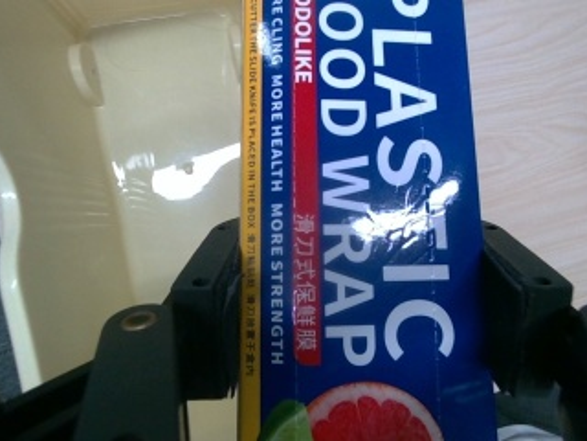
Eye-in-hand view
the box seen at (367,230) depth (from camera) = 0.086 meters
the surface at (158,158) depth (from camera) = 0.372 meters
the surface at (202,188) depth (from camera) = 0.376 meters
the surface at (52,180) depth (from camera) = 0.270 meters
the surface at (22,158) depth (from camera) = 0.244 meters
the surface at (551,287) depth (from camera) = 0.069 meters
